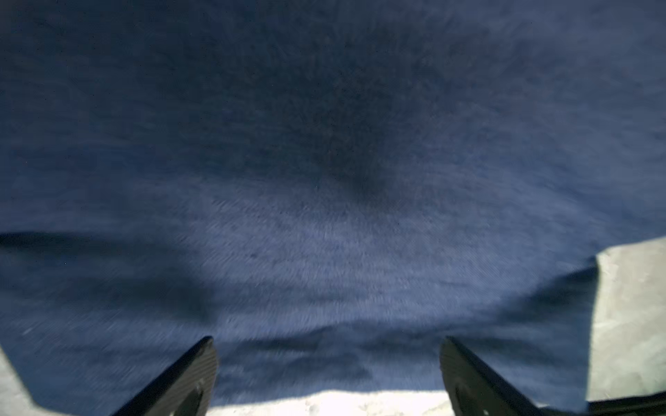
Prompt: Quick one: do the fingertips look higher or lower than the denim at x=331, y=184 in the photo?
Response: lower

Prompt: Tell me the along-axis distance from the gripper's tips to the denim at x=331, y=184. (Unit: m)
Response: 0.038 metres

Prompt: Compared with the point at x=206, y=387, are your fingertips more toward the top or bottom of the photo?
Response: top

